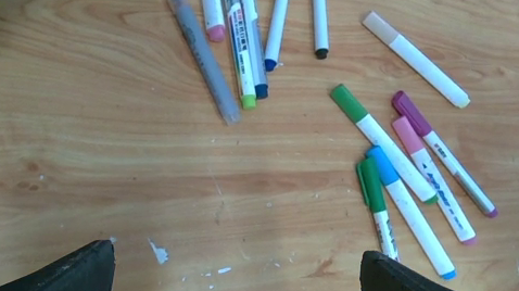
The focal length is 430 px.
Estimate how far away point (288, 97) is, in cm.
30.6
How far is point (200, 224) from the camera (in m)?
0.264
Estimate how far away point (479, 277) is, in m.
0.361
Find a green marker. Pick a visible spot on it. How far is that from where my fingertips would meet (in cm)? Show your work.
Where the fingertips would meet: pixel (235, 257), depth ≈ 14.9 cm
Green marker: pixel (351, 105), depth ≈ 31.8 cm
Ahead = object depth - fingertip depth = 31.8 - 14.9 = 16.9 cm
Right of the fingertips ≈ 8.6 cm
Down from the fingertips ≈ -9.3 cm
Total distance = √(ahead² + right² + down²) = √(16.9² + 8.6² + (-9.3)²) = 21.1 cm
